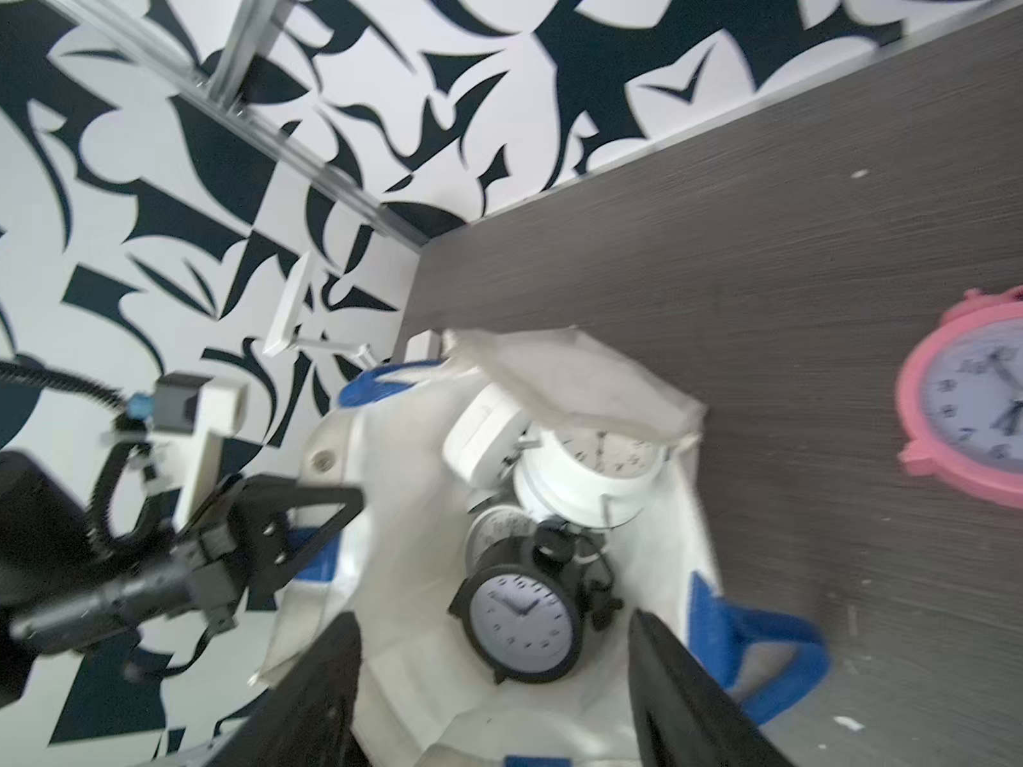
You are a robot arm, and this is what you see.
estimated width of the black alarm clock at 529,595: 13.3cm
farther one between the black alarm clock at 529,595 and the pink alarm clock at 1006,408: the black alarm clock
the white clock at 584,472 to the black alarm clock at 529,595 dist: 10.8cm
